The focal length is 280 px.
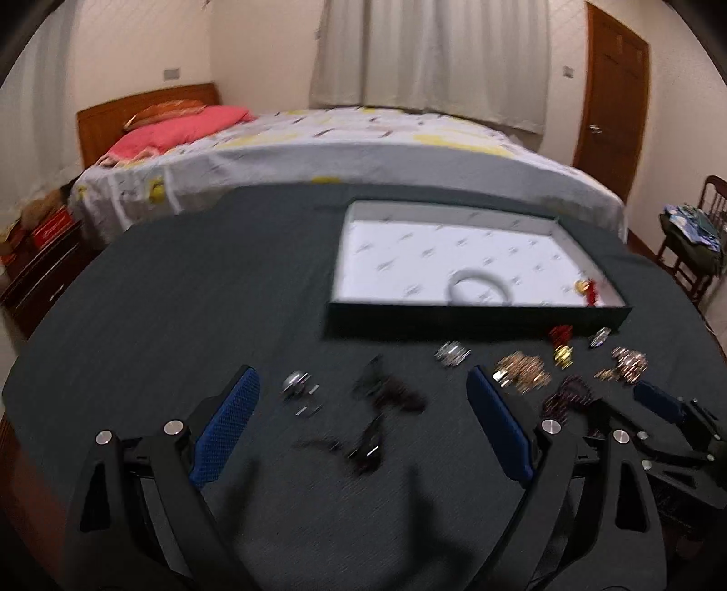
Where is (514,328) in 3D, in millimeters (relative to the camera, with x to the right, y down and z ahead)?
(133, 31, 222)

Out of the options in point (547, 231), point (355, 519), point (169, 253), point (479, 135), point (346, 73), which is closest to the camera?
point (355, 519)

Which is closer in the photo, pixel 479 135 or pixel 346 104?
pixel 479 135

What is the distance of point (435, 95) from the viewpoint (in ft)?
4.898

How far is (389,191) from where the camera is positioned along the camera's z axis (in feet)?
1.740

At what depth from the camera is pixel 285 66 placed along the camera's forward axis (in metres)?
1.482

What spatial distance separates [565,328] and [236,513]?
0.295 meters

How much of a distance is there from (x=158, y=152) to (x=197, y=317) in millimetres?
1007

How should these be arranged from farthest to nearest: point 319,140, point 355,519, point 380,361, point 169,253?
point 319,140 > point 169,253 > point 380,361 > point 355,519

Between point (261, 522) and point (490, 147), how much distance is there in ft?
2.705

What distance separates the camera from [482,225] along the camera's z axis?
377 mm

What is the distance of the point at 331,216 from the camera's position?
40.3cm

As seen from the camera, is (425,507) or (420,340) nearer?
(425,507)

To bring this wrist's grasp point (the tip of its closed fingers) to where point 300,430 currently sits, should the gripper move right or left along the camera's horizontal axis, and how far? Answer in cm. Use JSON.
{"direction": "left", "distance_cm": 4.1}

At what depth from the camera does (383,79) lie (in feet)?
4.746

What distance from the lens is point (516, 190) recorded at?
0.552 metres

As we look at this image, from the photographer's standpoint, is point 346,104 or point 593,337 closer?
point 593,337

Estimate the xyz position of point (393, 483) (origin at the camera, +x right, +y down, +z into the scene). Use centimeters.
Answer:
(1.8, 11.3, 13.8)

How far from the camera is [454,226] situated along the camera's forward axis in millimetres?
380

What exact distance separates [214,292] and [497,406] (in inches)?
10.90

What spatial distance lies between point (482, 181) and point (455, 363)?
0.508 meters

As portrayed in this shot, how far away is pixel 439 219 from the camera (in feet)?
1.235

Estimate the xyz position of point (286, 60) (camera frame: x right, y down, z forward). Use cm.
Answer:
(-56.6, -169.7, 145.0)

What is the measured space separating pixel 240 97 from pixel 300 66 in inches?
21.29

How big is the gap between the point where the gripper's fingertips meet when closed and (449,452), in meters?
0.089

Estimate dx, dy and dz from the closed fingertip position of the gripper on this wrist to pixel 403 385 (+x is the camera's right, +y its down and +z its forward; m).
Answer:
(0.028, 0.030, 0.058)

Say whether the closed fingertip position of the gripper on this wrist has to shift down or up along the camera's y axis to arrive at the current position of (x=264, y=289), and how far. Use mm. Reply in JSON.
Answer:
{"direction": "up", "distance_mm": 39}
